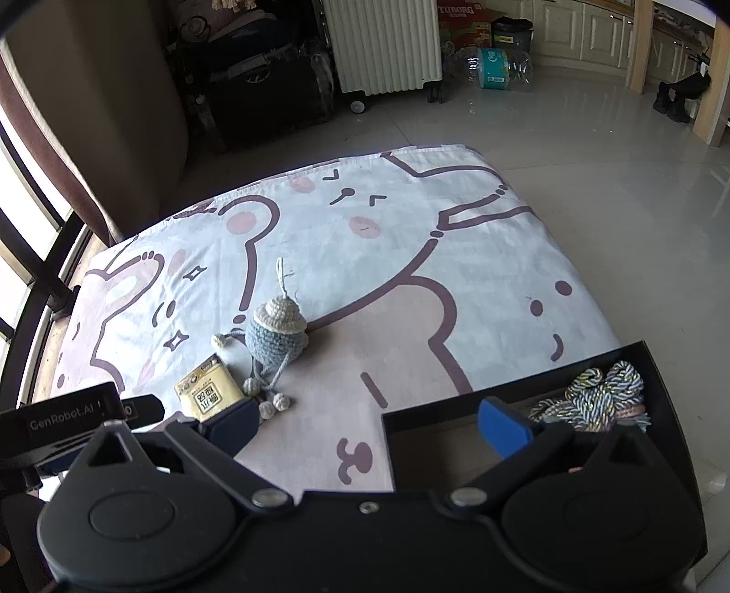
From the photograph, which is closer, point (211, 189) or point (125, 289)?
point (125, 289)

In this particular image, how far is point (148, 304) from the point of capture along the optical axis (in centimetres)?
38.0

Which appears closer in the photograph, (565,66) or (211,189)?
(211,189)

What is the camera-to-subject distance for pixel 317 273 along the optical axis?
0.356 m

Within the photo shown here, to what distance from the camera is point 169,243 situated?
1.433ft

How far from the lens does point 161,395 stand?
0.297m

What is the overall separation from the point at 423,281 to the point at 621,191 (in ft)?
2.337

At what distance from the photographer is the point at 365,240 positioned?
14.82 inches

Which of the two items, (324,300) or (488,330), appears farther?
(324,300)

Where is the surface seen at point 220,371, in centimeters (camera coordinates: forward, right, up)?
(27.5, -13.3, -4.7)

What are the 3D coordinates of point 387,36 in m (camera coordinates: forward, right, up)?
(0.789, 0.050, 0.872)

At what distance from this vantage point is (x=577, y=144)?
77.1 centimetres

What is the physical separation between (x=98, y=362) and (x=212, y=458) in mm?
427

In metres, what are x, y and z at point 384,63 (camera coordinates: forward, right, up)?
(0.869, 0.042, 0.814)

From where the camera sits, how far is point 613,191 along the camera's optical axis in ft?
2.110

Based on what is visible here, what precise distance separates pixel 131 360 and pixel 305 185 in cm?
33.0

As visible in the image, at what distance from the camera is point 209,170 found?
91.5 cm

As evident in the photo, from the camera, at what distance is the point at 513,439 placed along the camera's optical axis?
0.092 meters

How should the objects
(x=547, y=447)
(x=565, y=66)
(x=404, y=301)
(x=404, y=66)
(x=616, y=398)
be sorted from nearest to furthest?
1. (x=547, y=447)
2. (x=616, y=398)
3. (x=404, y=301)
4. (x=404, y=66)
5. (x=565, y=66)

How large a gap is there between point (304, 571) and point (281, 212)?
444 millimetres

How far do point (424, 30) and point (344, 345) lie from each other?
105.3 centimetres

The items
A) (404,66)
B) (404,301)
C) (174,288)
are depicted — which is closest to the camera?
(404,301)

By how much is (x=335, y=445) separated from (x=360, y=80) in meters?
1.095
